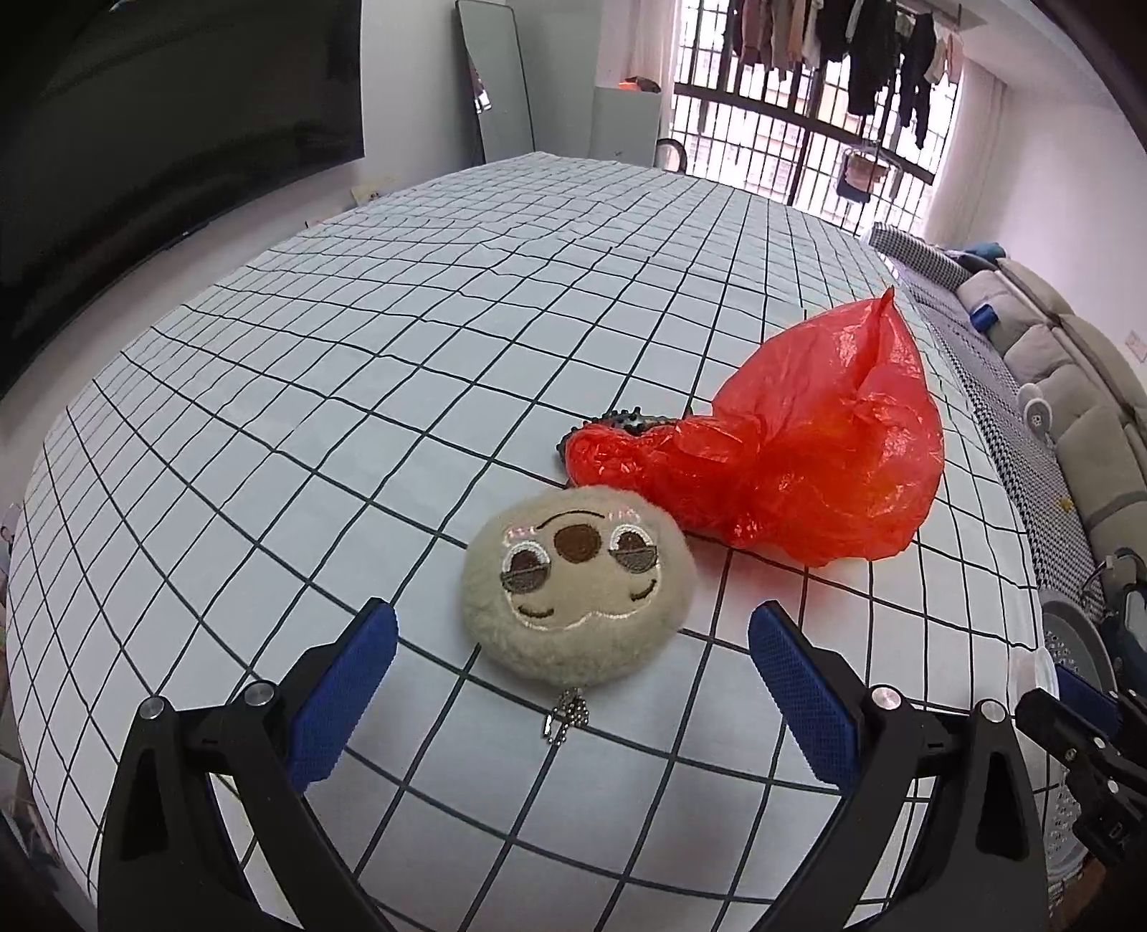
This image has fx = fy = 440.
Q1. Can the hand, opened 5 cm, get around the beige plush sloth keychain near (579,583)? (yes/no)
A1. No.

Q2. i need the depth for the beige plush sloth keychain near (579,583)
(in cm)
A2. 12.3 cm.

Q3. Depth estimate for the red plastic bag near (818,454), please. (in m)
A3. 0.131 m.

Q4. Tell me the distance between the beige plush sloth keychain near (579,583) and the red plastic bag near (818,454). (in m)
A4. 0.089 m.

